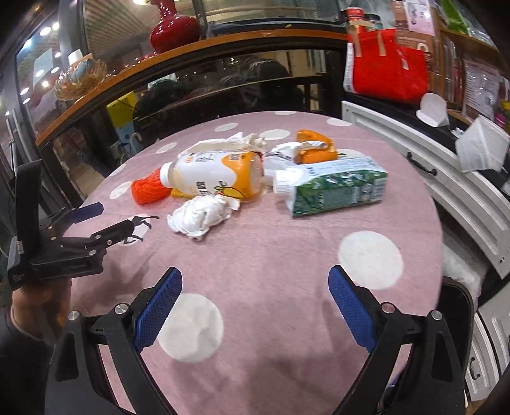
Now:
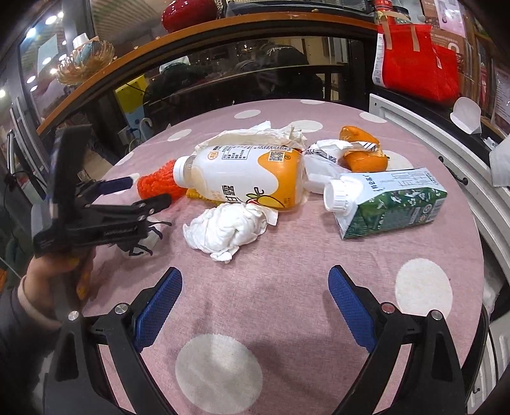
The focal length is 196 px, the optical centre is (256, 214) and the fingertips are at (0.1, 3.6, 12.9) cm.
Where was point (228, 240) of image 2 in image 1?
[200, 221]
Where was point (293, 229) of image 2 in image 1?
[252, 213]
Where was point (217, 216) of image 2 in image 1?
[192, 205]
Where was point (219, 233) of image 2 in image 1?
[193, 216]
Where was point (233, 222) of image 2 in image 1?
[203, 206]
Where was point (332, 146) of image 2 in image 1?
[287, 147]
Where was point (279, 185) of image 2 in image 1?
[237, 178]
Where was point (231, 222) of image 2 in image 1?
[201, 206]
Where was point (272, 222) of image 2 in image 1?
[234, 208]
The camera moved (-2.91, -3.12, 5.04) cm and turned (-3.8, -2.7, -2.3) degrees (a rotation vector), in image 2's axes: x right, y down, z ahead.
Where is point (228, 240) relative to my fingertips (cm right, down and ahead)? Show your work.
Match in image 1: (200, 221)
Lens distortion: small
Corrected for the turn = (200, 221) rotated by (3.8, 2.7, 2.3) degrees = (210, 206)
Parallax in y = 206 − 240 = -34 px
Pixels from centre = 206 − 214 = -8 px
Depth = (focal length × move down − pixels from centre × move ahead) / parallax = (196 × (-3.12) − (-8) × 5.04) / (-34) = (-611.52 − (-40.32)) / (-34) = -571.2 / (-34) = 16.8 cm
Right of the camera = (x − centre x) × depth / focal length = (228 − 256) × 16.8 / 196 = -2.4 cm
Down from the camera = (y − centre y) × depth / focal length = (240 − 214) × 16.8 / 196 = 2.2 cm
Offset = (right, down, depth) − fingertips = (-2.4, 2.2, 16.8) − (0.1, 3.6, 12.9) = (-2.5, -1.4, 3.9) cm
Would closing now pinch that exact spot? no
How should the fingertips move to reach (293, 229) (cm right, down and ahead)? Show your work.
Match in image 1: (252, 213)
Lens distortion: small
Corrected for the turn = (252, 213) rotated by (3.8, 2.7, 2.3) degrees = (262, 200)
Parallax in x = 262 − 293 = -31 px
Pixels from centre = 262 − 256 = 6 px
Depth = (focal length × move right − pixels from centre × move ahead) / parallax = (196 × (-2.91) − 6 × 5.04) / (-31) = (-570.36 − 30.24) / (-31) = -600.6 / (-31) = 19.4 cm
Right of the camera = (x − centre x) × depth / focal length = (293 − 256) × 19.4 / 196 = 3.7 cm
Down from the camera = (y − centre y) × depth / focal length = (229 − 214) × 19.4 / 196 = 1.5 cm
Offset = (right, down, depth) − fingertips = (3.7, 1.5, 19.4) − (0.1, 3.6, 12.9) = (3.6, -2.1, 6.5) cm
Would closing now pinch that exact spot? no
